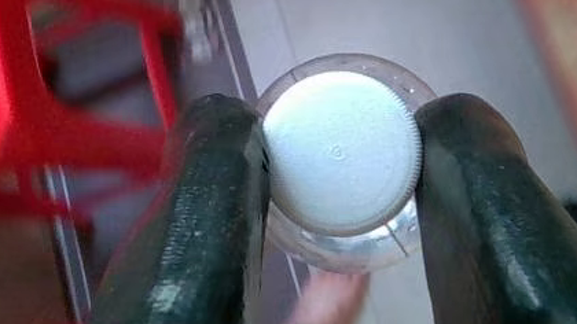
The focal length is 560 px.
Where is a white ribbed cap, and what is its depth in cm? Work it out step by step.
Pixel: (342, 136)
Opposite edges: (334, 71), (354, 232)
Span in pixels = √((354 − 334)² + (232 − 71)²) = 162 px
Real span ≈ 2.8 cm
Distance = focal length × real span ÷ span in pixels = 560 × 2.8 ÷ 162 = 9.7 cm
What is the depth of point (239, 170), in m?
0.07
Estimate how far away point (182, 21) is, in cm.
110.5
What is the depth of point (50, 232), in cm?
108.5
